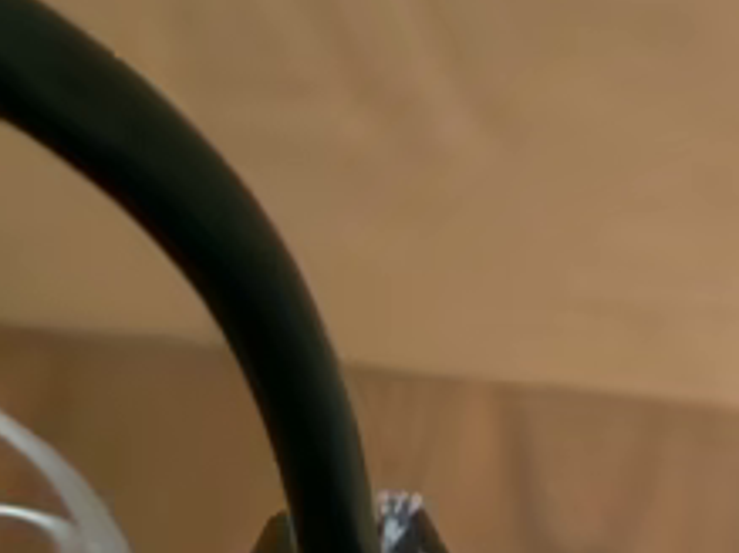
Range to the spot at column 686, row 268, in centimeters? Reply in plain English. The distance from the camera to the spot at column 686, row 268 is 40.0 centimetres.
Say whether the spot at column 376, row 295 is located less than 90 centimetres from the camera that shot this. Yes
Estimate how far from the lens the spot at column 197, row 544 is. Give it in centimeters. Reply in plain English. The distance from the camera to the spot at column 197, row 544 comes out to 42.7 centimetres.
